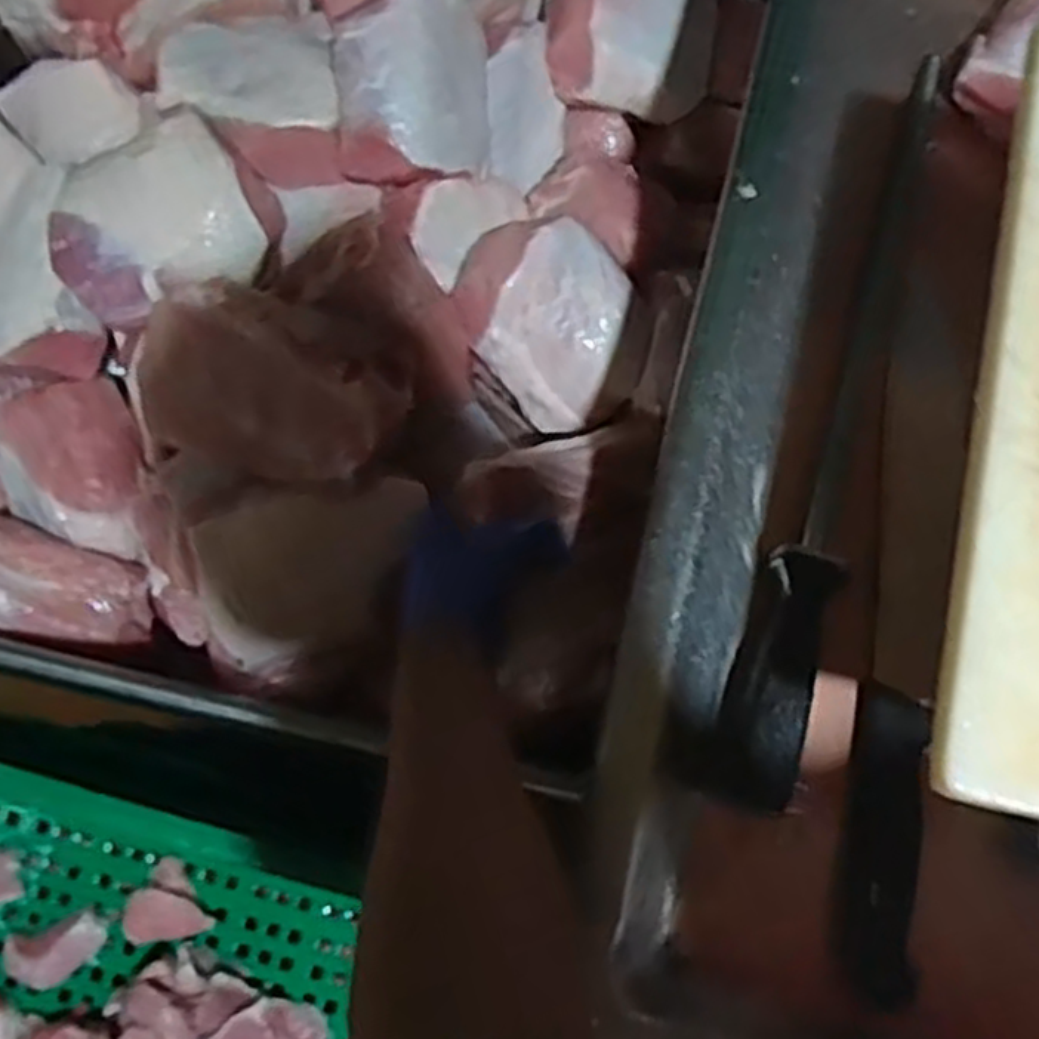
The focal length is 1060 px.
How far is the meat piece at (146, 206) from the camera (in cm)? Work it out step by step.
Edge pixels: (53, 270), (241, 185)
Real span ≈ 13.2 cm
Apparent span = √((241 - 53)² + (270 - 185)²) = 206 px
Depth = focal length · real span / apparent span = 1060 · 13.2 / 206 = 67.9 cm
